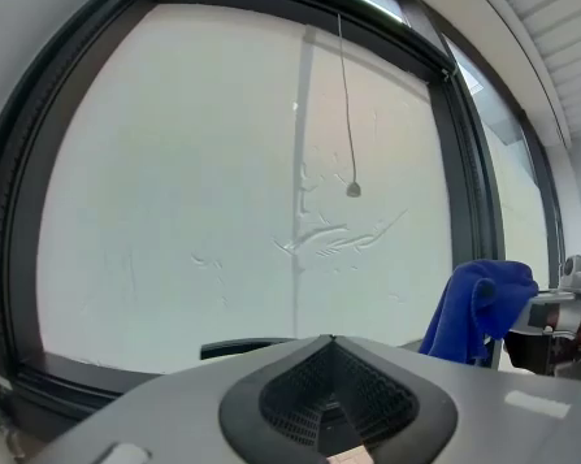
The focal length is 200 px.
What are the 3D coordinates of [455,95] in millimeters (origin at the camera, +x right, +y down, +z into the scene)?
(433, -396, 366)

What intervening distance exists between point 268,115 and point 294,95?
71mm

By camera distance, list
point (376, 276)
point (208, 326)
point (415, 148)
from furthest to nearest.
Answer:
point (415, 148) → point (376, 276) → point (208, 326)

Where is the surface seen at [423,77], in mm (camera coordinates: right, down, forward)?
(380, -492, 433)

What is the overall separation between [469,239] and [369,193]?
0.898ft

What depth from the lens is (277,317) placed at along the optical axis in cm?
25.9

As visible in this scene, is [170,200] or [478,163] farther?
[478,163]

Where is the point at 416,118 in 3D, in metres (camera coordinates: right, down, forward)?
(0.314, -0.305, 0.409)

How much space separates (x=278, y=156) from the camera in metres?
0.296

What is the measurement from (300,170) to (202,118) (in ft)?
0.566

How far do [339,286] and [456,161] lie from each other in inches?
17.20

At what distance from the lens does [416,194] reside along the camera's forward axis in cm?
36.2

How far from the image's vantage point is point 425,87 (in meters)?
0.453

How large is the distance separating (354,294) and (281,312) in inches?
4.71

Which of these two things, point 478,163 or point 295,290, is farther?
point 478,163

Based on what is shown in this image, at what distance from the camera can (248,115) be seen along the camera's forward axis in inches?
11.61

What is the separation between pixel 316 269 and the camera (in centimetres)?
28.4

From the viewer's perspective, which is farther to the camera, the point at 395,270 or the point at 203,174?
the point at 395,270

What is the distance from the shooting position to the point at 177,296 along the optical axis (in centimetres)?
23.4

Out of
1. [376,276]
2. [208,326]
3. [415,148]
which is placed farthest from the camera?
[415,148]

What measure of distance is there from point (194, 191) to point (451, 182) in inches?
21.56

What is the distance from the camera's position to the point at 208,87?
0.285 m

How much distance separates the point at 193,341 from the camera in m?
0.229
